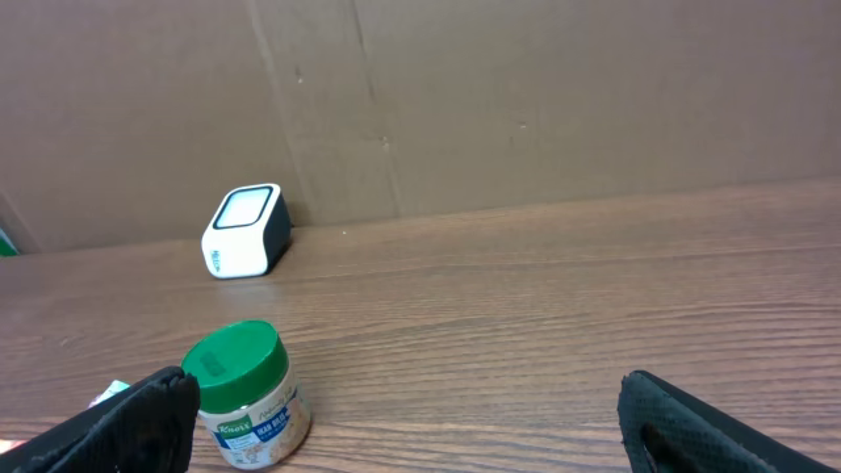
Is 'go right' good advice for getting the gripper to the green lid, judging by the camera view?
no
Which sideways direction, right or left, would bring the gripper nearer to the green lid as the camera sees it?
left
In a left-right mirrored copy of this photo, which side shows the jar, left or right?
right
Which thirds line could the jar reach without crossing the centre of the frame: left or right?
left
